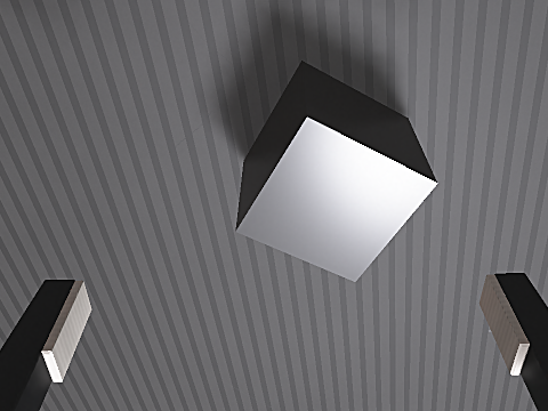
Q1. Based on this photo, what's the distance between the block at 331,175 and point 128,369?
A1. approximately 0.194 m

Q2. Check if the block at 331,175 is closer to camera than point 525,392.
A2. yes

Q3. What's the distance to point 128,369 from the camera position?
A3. approximately 0.305 m

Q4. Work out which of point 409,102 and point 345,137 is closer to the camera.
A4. point 345,137

